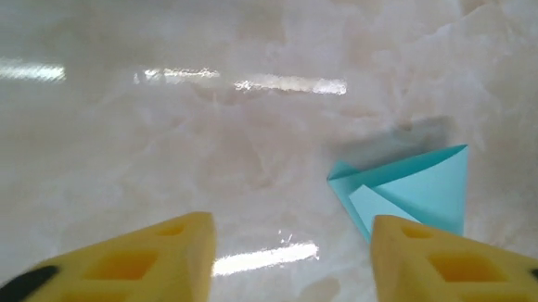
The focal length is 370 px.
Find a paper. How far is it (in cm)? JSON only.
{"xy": [421, 188], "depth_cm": 17.7}
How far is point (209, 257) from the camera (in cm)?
9.0
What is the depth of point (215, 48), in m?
0.149
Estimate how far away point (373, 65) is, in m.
0.186
